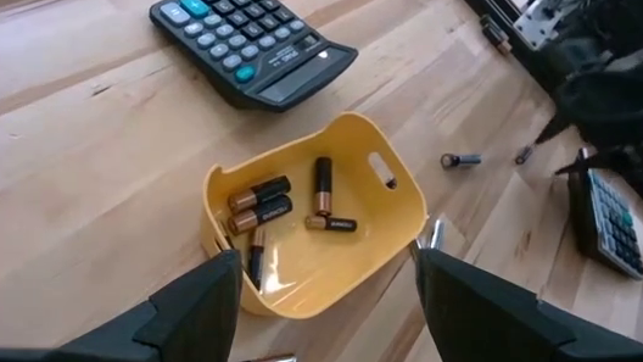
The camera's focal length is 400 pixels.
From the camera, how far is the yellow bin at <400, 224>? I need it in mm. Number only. 302
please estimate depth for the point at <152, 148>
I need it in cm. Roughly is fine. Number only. 28
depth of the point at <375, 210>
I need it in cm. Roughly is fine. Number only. 33
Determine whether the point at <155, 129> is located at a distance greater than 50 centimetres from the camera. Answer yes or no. No
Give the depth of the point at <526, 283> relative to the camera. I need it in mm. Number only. 410
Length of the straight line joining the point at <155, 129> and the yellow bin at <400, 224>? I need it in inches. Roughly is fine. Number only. 8
